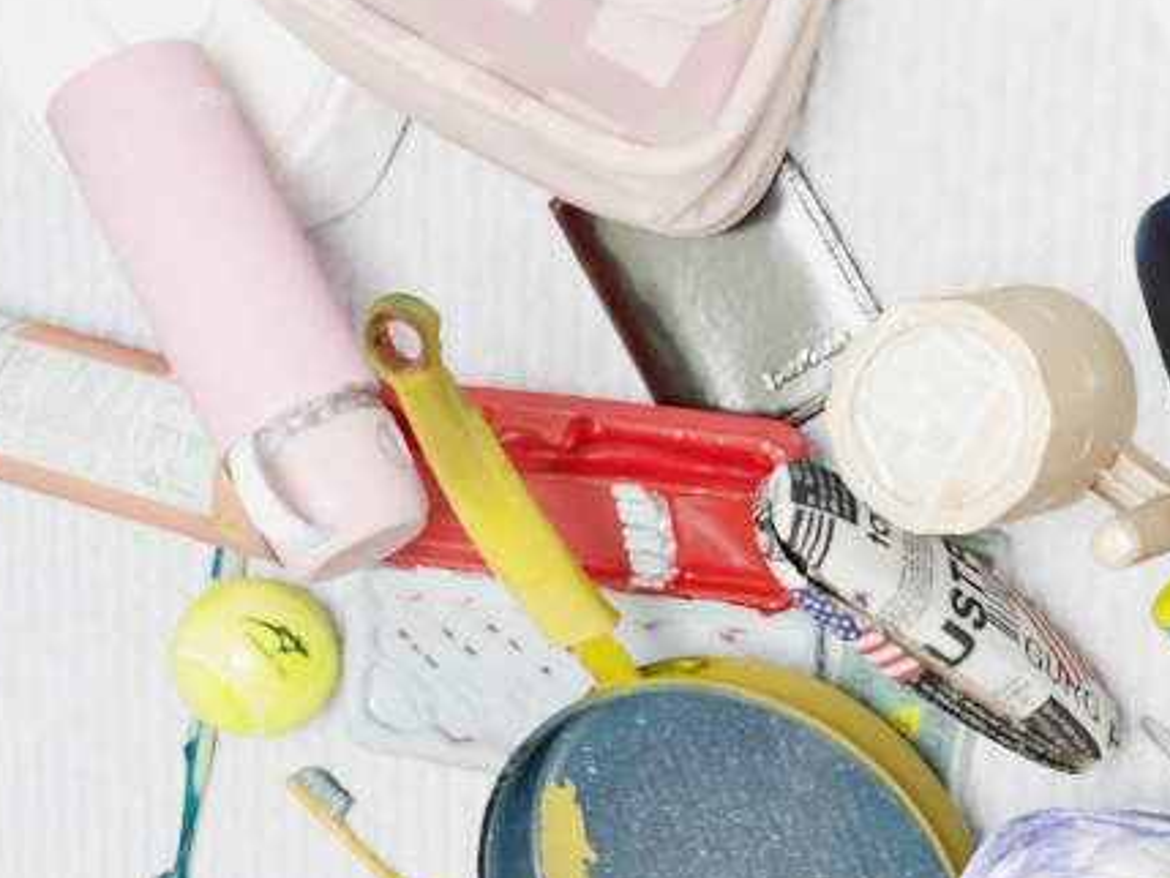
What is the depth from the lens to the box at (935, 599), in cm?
86.7
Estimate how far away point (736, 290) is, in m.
0.923
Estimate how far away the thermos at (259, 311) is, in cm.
90.7
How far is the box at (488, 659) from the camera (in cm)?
95.8
